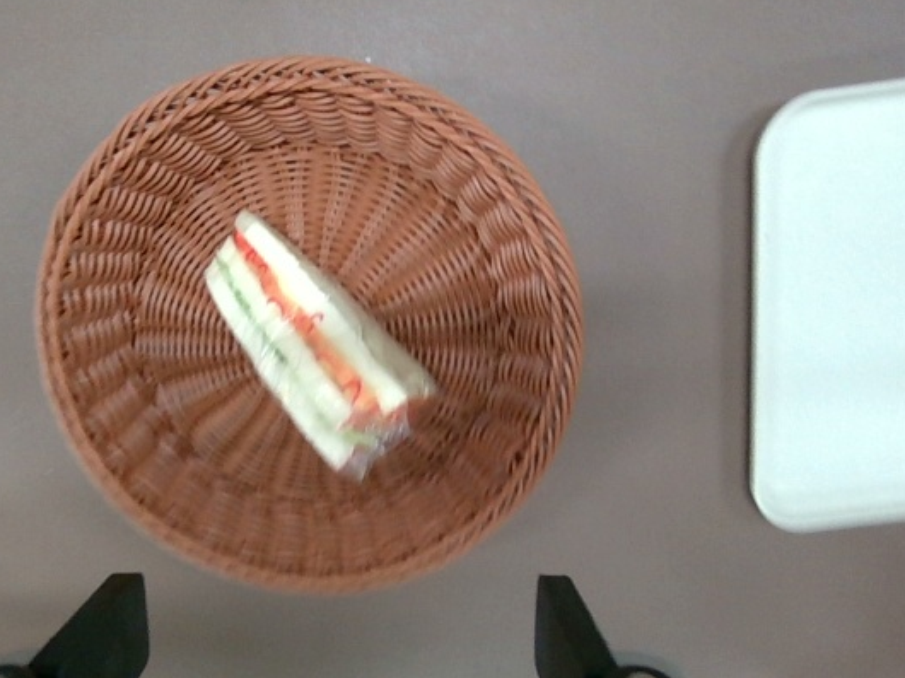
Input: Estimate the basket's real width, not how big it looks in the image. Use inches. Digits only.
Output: 11.3
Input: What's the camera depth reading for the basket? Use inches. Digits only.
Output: 15.0
